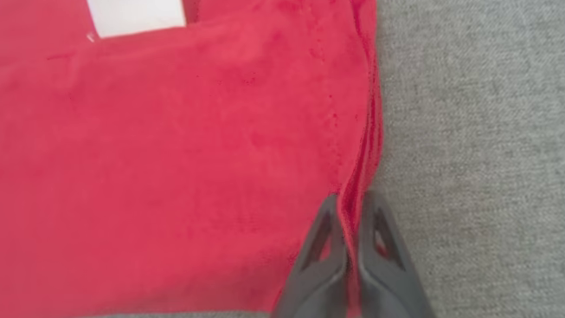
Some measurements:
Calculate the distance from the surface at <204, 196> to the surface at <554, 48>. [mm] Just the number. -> 107
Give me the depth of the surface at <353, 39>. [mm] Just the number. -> 125
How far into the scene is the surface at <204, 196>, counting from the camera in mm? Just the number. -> 127
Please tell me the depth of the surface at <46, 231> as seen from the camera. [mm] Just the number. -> 139
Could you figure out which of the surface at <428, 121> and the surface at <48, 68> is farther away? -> surface at <48, 68>
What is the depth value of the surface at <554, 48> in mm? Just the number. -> 109
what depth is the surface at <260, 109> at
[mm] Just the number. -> 128
